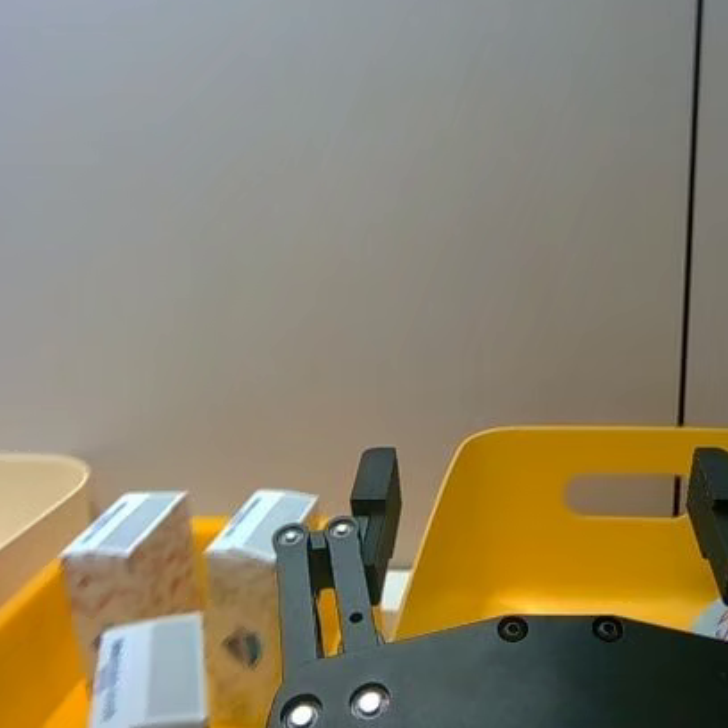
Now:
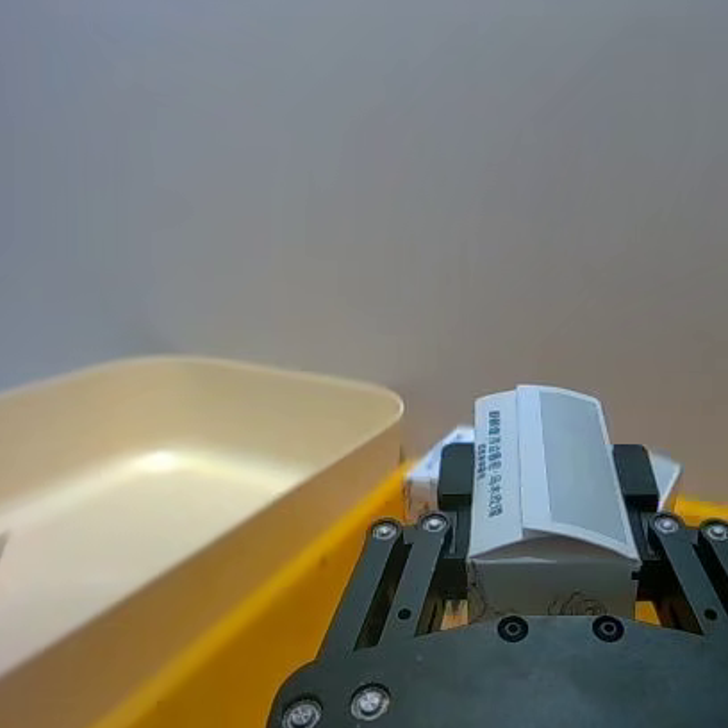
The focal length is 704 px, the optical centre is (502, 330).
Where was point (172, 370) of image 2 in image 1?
out of view
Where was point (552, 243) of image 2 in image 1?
[208, 310]
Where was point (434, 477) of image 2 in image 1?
[87, 549]
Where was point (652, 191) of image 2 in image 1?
[287, 262]
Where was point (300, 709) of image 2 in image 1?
on the gripper
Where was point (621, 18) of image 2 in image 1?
[240, 117]
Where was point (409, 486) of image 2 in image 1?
[65, 562]
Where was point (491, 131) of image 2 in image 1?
[137, 214]
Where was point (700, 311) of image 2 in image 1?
[342, 357]
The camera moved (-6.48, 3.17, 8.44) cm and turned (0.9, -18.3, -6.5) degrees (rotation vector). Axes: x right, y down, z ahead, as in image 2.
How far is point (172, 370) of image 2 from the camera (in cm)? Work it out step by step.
Same point in image 1: out of view, so can't triangulate
Depth by eye ≈ 52.8 cm
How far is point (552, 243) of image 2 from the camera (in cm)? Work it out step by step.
Same point in image 1: (208, 310)
Lens distortion: small
Without the rotation = (208, 310) rotated by (-0.9, 18.3, 6.5) degrees = (451, 304)
Parallax in x = 451 - 552 = -101 px
Pixels from centre = 451 - 502 = -51 px
Depth = (focal length · move right - pixels from centre · move ahead) / parallax = (704 · (-6.48) - (-51) · 8.44) / (-101) = (-4561.92 - (-430.44)) / (-101) = -4131.48 / (-101) = 40.9 cm
